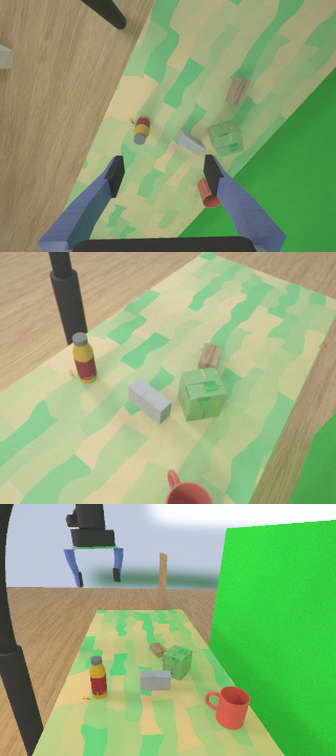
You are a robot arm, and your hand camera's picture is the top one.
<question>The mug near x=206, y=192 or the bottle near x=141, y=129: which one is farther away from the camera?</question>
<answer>The mug.</answer>
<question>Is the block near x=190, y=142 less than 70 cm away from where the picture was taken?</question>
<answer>Yes.</answer>
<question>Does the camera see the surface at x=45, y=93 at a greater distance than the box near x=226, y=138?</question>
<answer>Yes.</answer>
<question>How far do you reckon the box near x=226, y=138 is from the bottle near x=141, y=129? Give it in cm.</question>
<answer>25.2 cm.</answer>
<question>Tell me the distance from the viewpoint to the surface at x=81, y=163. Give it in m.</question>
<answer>1.390 m.</answer>
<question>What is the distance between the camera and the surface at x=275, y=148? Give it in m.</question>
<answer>0.770 m.</answer>
